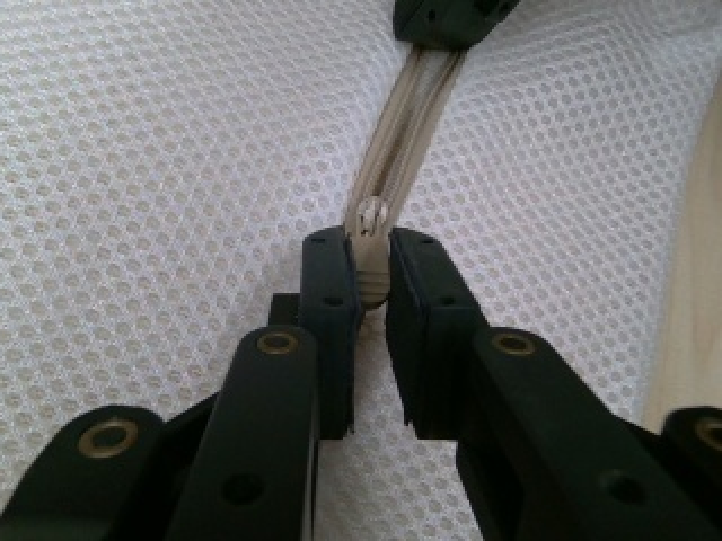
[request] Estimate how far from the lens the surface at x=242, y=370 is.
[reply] 6 centimeters
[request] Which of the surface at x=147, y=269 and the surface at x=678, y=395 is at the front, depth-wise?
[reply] The surface at x=147, y=269
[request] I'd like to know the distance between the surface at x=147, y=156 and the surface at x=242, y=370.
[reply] 8 centimeters
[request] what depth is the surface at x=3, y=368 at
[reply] 10 centimeters
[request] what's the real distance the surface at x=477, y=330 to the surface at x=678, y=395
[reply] 9 centimeters
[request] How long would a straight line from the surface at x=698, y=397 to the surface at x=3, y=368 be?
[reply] 17 centimeters
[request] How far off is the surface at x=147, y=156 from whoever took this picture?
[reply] 12 centimeters
